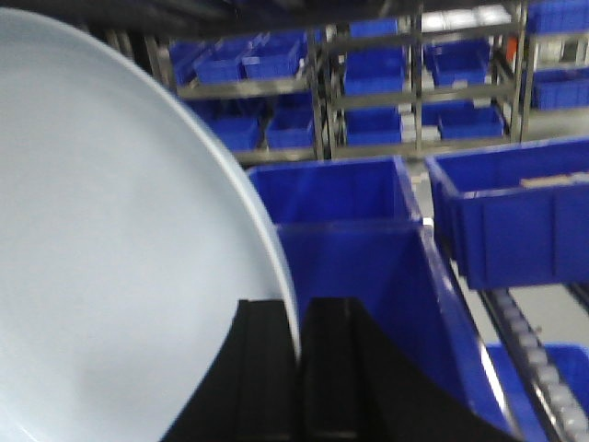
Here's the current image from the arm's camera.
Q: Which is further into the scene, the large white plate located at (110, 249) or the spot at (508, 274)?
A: spot at (508, 274)
